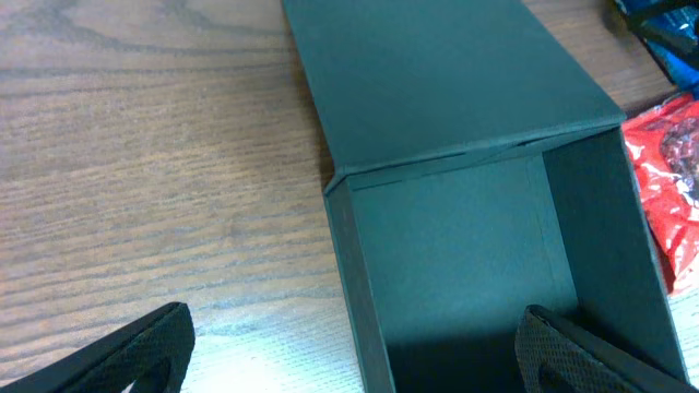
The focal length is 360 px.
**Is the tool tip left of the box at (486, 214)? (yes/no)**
Yes

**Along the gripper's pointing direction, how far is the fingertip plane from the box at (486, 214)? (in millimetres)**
191

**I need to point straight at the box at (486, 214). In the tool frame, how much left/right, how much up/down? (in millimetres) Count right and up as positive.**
114, -73

